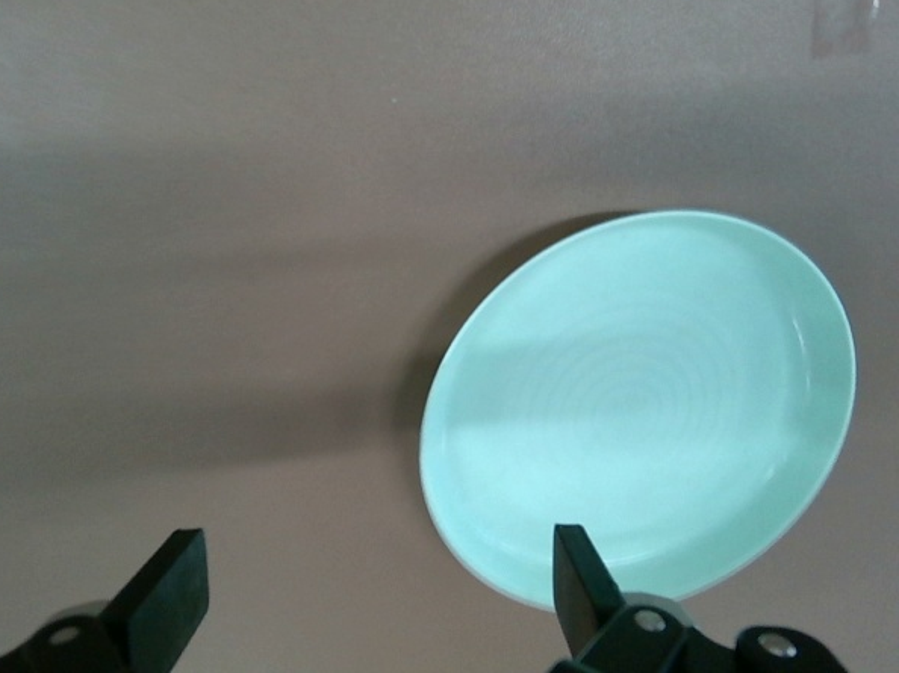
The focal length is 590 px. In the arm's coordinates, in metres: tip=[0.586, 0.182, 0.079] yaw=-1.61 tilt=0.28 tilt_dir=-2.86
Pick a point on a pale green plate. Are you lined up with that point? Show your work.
Pale green plate: at (648, 392)
Spot straight below the gripper: (375, 396)
Offset right in the picture: about 0.118 m
Offset up in the picture: about -0.006 m
Picture right, in the arm's axes = (cos(yaw), sin(yaw)) = (cos(-1.61), sin(-1.61)) = (-0.039, -0.999)
Picture up, in the arm's axes = (-sin(yaw), cos(yaw)) = (0.999, -0.039)
Move = offset right * picture right + offset up * picture up = 0.118 * (-0.039, -0.999) + (-0.006) * (0.999, -0.039) = (-0.011, -0.118) m
Goal = tip + move = (0.586, 0.182) + (-0.011, -0.118) = (0.575, 0.064) m
Distance to move = sqrt((-0.011)^2 + (-0.118)^2) = 0.119 m
Lined up (within 0.02 m)? 0.119 >= 0.02, so no
